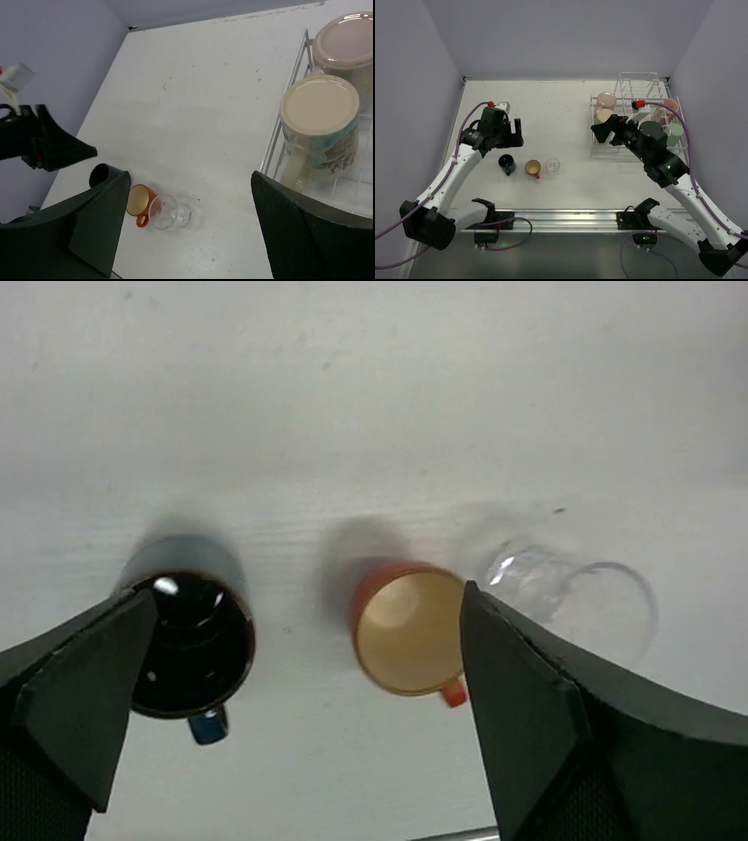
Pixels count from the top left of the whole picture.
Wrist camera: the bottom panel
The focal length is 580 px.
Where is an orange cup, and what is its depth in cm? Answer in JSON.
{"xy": [409, 628], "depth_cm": 28.1}
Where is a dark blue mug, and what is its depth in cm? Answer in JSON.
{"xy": [191, 647], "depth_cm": 25.2}
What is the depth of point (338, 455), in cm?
30.6
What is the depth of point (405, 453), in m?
0.312
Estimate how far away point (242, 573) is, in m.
0.309
